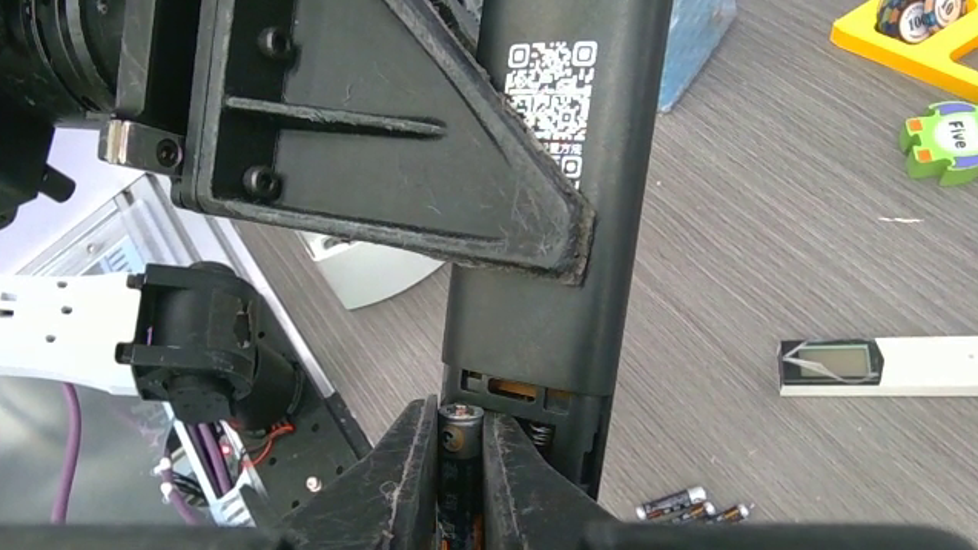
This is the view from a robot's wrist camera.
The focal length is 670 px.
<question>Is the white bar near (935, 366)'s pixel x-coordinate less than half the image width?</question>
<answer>no</answer>
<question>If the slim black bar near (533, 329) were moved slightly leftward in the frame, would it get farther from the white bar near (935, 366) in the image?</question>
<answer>yes</answer>
